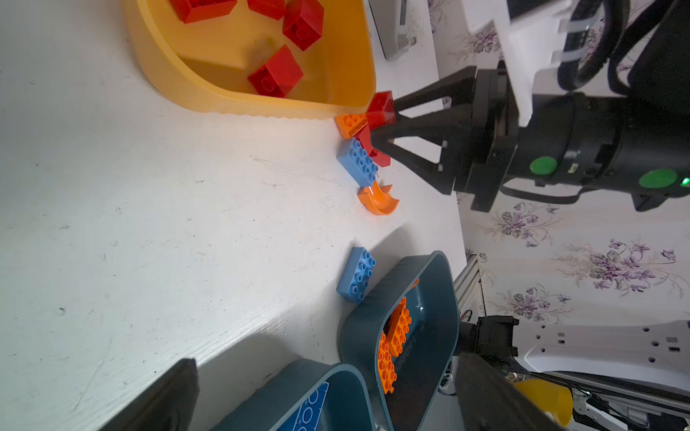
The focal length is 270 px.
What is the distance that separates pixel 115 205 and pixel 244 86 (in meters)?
0.151

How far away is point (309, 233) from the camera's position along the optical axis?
0.315 m

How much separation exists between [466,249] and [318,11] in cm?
72.9

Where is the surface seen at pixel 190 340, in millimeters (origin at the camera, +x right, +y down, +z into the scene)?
(-126, 95, 209)

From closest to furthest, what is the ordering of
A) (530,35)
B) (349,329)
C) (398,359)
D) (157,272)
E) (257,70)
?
(530,35) → (157,272) → (257,70) → (349,329) → (398,359)

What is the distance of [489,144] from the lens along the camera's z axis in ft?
0.611

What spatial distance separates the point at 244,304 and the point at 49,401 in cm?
13.0

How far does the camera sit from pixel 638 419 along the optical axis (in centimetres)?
65.5

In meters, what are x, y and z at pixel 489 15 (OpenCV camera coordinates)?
(0.075, -0.098, 0.146)

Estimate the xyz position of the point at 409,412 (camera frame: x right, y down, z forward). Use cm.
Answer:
(8.5, 25.0, 36.4)

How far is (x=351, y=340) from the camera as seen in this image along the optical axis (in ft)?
1.056

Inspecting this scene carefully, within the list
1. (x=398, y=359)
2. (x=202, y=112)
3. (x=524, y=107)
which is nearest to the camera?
(x=524, y=107)

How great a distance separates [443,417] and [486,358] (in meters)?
0.192

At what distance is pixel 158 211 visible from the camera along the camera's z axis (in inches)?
7.82

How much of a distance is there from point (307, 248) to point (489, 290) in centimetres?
72.2

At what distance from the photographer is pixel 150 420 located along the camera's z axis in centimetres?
6.6

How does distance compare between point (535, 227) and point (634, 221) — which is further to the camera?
point (535, 227)

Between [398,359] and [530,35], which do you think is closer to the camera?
[530,35]

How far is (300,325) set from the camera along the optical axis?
0.295 metres

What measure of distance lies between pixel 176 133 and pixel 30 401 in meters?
0.182

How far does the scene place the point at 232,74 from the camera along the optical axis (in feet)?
0.819

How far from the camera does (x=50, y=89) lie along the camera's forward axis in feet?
0.518

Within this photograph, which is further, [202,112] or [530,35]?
[202,112]
